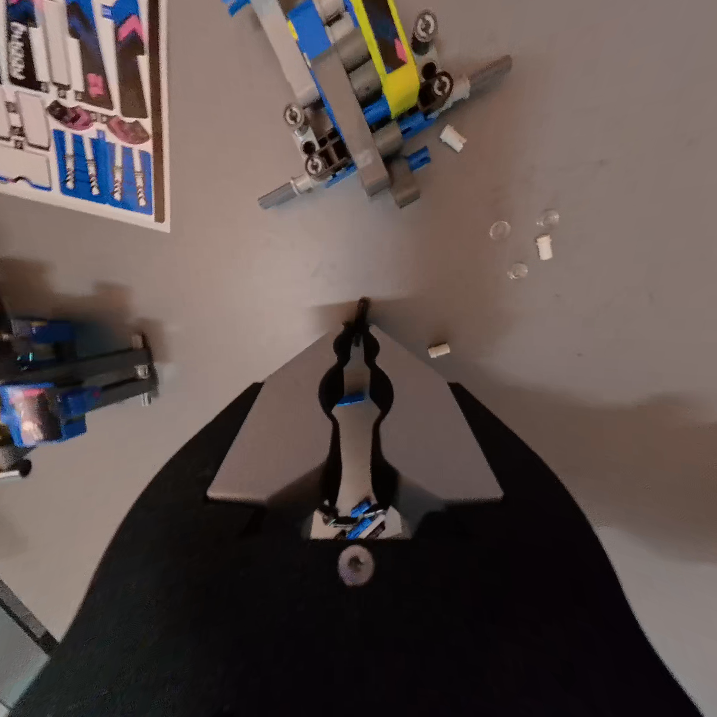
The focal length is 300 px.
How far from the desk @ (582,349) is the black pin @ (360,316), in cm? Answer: 11.5 centimetres
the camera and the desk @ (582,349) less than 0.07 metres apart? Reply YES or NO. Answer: NO
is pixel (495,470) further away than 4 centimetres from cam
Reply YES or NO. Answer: YES
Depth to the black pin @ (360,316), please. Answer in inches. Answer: 5.8 inches
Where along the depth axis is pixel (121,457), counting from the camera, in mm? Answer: 186 millimetres
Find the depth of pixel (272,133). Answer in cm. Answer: 12.4 centimetres
